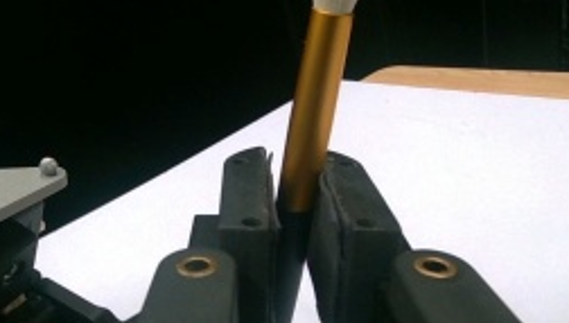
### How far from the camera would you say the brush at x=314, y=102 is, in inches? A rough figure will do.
Around 4 in

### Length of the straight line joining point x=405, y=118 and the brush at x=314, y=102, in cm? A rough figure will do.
Around 39 cm

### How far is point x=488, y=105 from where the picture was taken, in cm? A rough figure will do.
Around 44 cm

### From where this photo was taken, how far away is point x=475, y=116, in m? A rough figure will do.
Around 0.43 m

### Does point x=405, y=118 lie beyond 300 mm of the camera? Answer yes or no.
Yes

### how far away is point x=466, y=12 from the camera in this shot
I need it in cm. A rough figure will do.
Around 136 cm

